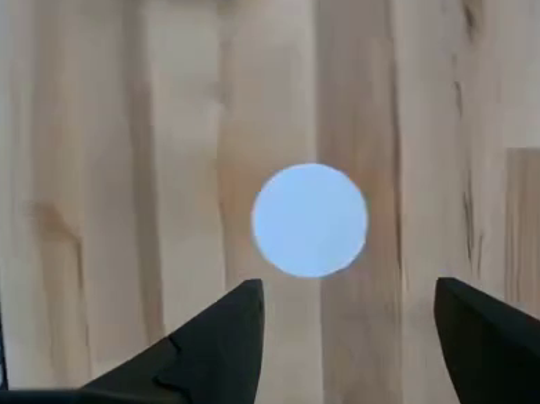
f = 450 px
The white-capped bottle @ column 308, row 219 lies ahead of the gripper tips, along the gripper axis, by 67 millimetres.
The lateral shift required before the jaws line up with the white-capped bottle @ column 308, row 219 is 13 millimetres to the left.
